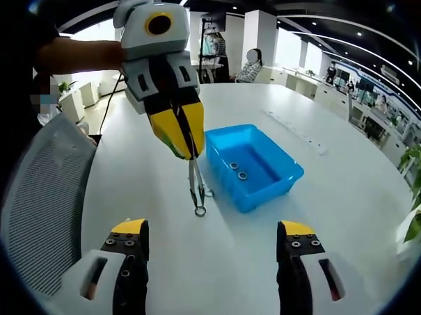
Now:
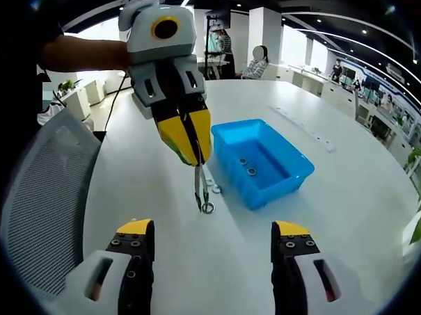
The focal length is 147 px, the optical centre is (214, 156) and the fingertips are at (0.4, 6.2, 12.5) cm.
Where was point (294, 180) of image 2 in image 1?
[284, 183]
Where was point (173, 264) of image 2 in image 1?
[167, 265]
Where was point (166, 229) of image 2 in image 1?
[160, 231]
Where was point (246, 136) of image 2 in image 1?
[238, 141]
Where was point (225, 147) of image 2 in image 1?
[217, 153]
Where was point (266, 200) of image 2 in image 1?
[256, 203]
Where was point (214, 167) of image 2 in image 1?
[206, 172]
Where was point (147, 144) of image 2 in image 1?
[141, 148]
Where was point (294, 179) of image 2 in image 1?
[284, 182]
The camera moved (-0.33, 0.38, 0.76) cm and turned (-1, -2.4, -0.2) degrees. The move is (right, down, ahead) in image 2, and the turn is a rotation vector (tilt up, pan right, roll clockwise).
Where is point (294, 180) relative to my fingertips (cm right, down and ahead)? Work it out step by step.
In image 1: (284, 183)
Lens distortion: too large to triangulate
Depth by eye ≈ 18.0 cm
Right of the camera ≈ 11.1 cm
Down from the camera ≈ 3.3 cm
Offset = (right, down, depth) - fingertips = (11.1, 3.3, 18.0) - (0.4, 6.2, 12.5) = (10.7, -2.9, 5.5) cm
Between the fingers? no
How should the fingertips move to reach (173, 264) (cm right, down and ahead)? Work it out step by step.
In image 1: (167, 265)
Lens distortion: too large to triangulate
Depth by eye ≈ 13.8 cm
Right of the camera ≈ -4.9 cm
Down from the camera ≈ 13.1 cm
Offset = (right, down, depth) - fingertips = (-4.9, 13.1, 13.8) - (0.4, 6.2, 12.5) = (-5.3, 6.9, 1.3) cm
Between the fingers? no
